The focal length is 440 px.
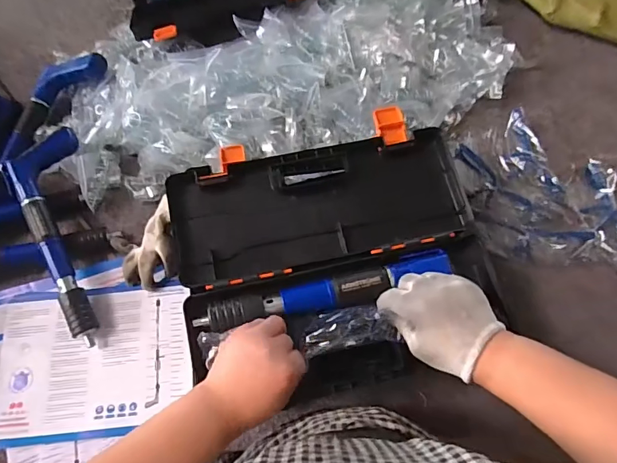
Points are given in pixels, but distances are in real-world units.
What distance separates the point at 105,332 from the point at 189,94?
368 millimetres

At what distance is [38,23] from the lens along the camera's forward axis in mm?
831

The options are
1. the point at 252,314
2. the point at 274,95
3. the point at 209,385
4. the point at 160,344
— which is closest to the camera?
the point at 209,385

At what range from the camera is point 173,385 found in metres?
0.559

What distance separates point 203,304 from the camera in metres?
0.465

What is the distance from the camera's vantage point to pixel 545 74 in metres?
0.789

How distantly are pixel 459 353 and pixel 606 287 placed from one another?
341mm

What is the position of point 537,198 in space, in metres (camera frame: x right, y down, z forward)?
(0.322, -0.046, 0.636)

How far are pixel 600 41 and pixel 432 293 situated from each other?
0.699 m

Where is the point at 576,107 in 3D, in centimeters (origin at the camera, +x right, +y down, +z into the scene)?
(43.1, -20.0, 73.2)

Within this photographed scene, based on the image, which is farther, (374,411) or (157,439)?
(374,411)

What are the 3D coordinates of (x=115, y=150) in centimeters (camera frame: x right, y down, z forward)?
(-31.2, -13.1, 68.5)

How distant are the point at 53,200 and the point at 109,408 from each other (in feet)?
1.058

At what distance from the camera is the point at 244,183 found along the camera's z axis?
525 millimetres

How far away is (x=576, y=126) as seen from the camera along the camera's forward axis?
0.723m

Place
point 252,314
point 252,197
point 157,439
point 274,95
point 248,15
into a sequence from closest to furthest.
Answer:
point 157,439 < point 252,314 < point 252,197 < point 274,95 < point 248,15

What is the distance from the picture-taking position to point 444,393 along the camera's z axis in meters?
0.560

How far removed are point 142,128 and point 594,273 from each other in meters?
0.681

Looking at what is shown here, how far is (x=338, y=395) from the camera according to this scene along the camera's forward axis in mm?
555

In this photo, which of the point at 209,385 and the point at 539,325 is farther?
the point at 539,325

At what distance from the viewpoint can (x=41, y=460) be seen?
525 mm

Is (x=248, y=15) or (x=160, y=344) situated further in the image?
(x=248, y=15)

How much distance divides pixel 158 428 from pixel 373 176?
1.170 feet
